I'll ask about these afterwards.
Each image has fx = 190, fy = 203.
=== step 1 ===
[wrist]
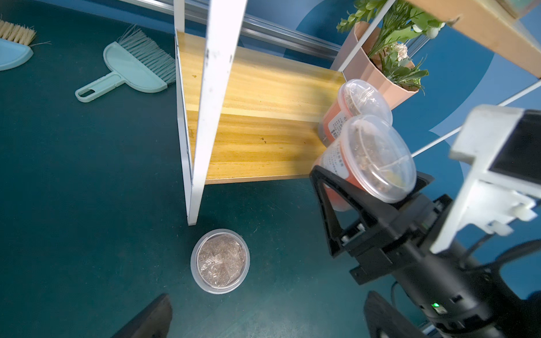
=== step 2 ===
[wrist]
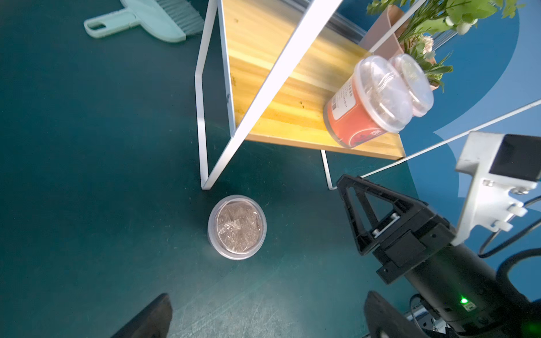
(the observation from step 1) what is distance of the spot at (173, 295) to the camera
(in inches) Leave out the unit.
10.3

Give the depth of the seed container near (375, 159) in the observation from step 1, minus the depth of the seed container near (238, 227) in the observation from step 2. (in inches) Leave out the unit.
-3.1

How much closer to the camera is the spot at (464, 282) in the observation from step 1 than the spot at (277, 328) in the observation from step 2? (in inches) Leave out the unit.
5.9

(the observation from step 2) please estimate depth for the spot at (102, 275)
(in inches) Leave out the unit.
8.2

